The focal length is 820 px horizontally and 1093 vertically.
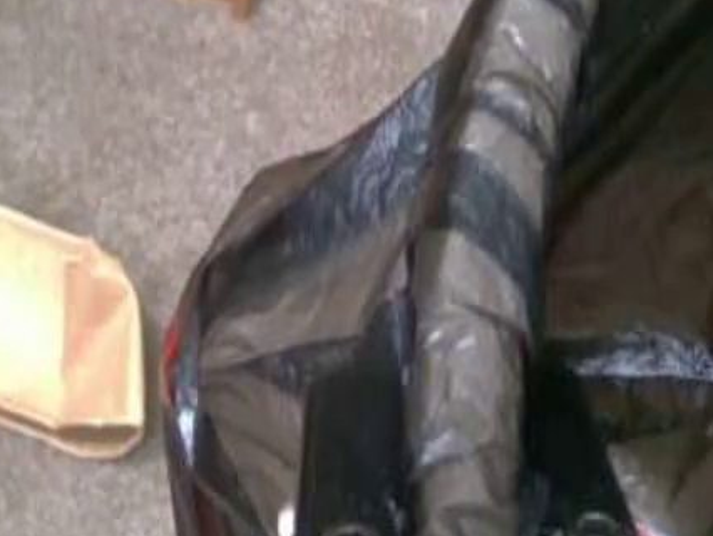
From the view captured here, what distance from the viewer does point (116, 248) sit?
22.32 inches

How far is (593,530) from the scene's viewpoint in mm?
102

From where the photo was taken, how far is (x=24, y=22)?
0.655 meters

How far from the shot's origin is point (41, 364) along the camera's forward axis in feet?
1.587

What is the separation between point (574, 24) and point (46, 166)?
0.527 meters

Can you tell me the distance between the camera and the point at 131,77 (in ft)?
2.104

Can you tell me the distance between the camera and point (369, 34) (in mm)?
697

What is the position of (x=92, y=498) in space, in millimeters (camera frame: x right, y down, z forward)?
(-155, 102, 482)

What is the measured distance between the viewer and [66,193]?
22.95 inches

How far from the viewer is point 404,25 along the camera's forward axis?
0.706 meters

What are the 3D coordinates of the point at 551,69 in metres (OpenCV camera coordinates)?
(0.030, -0.023, 0.128)

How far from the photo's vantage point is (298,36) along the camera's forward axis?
68.7cm

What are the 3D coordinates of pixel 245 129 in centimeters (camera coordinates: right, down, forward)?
(-8.4, -7.8, 63.2)
